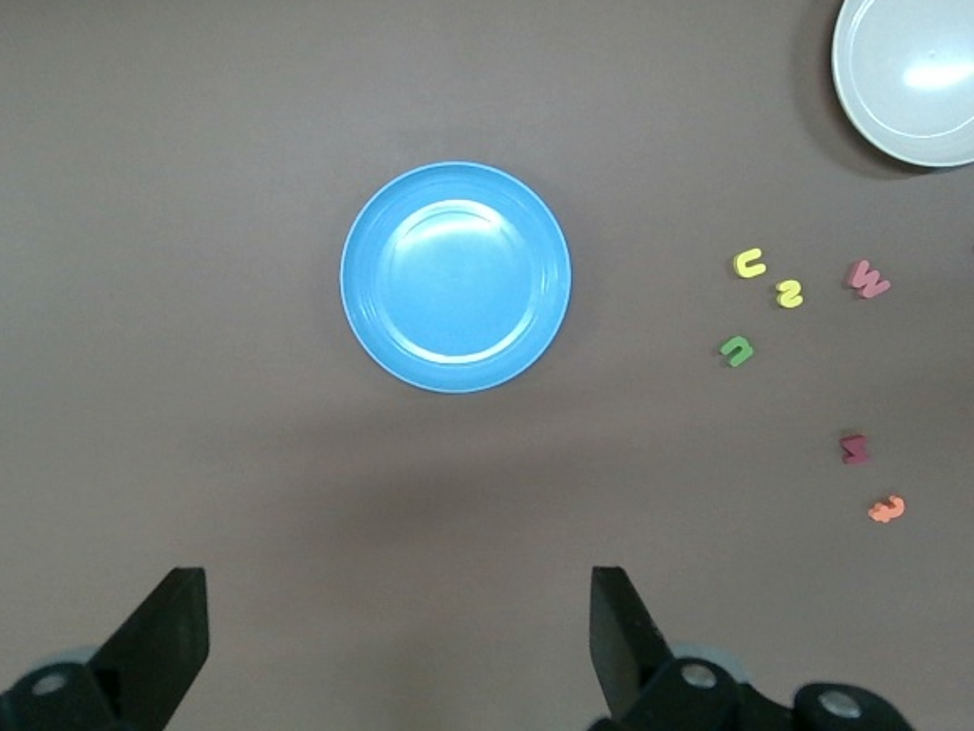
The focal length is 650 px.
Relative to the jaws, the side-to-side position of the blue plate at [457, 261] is 23mm to the right.
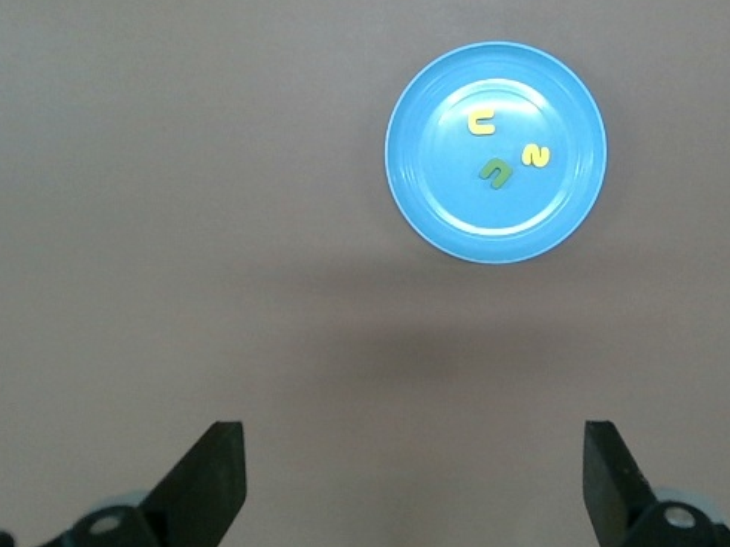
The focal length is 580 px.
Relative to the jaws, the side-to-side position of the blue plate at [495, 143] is 50mm to the right.
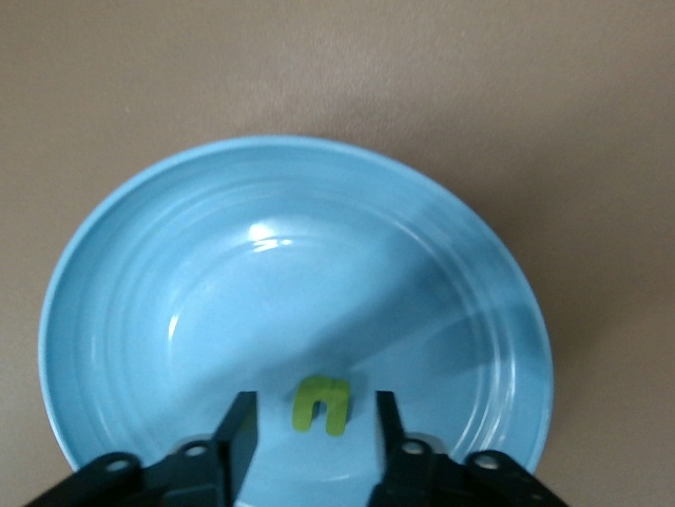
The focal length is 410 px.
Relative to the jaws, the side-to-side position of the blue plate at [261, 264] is 21mm to the left.
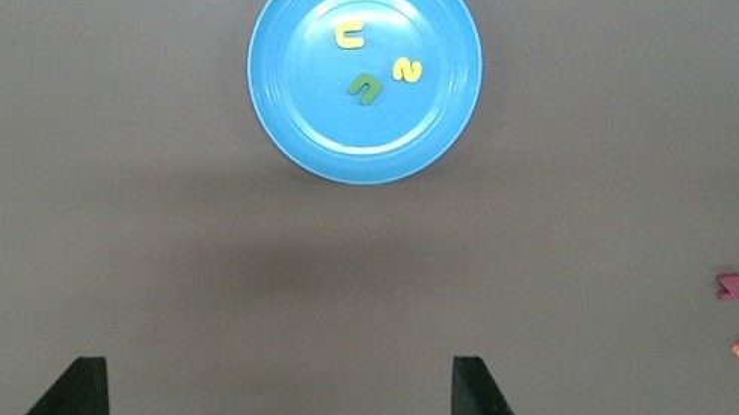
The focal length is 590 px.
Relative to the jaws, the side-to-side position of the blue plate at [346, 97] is 34mm to the right.
